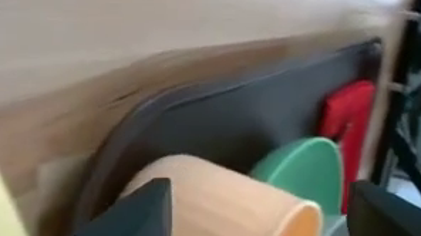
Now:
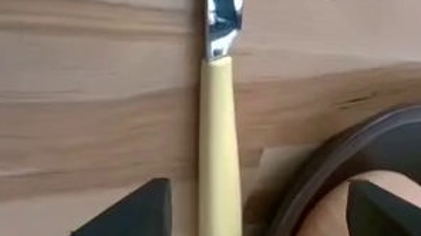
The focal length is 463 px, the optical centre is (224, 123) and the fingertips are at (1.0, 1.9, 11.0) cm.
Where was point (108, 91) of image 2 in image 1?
out of view
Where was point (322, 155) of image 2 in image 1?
[97, 158]
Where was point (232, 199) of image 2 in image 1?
[12, 231]
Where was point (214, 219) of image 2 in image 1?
out of view
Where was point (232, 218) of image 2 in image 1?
out of view
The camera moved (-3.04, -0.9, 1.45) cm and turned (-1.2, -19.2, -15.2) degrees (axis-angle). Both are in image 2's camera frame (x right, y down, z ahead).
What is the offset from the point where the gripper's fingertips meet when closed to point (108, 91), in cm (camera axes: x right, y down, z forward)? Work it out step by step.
In image 1: out of view, so can't triangulate
Estimated depth ~ 14.8 cm
Right of the camera = (x - centre x) * depth / focal length = (108 - 224) * 14.8 / 463 = -3.7 cm
Down from the camera = (y - centre y) * depth / focal length = (91 - 123) * 14.8 / 463 = -1.0 cm
Offset = (right, down, depth) - fingertips = (-3.7, -1.0, 14.8) - (1.0, 1.9, 11.0) = (-4.7, -2.9, 3.8) cm
Between the fingers? no
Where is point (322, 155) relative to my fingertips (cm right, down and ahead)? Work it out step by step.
In image 1: (97, 158)
Lens distortion: small
Without the rotation = (97, 158) rotated by (1.2, 19.2, 15.2) degrees = (250, 134)
Disparity in x = 250 - 322 = -72 px
Pixels from centre = 250 - 224 = 26 px
Depth = (focal length * move right - pixels from centre * move ahead) / disparity = (463 * (-3.04) - 26 * 1.45) / (-72) = (-1407.52 - 37.7) / (-72) = -1445.22 / (-72) = 20.1 cm
Right of the camera = (x - centre x) * depth / focal length = (322 - 224) * 20.1 / 463 = 4.3 cm
Down from the camera = (y - centre y) * depth / focal length = (155 - 123) * 20.1 / 463 = 1.4 cm
Offset = (right, down, depth) - fingertips = (4.3, 1.4, 20.1) - (1.0, 1.9, 11.0) = (3.3, -0.5, 9.1) cm
Between the fingers? no
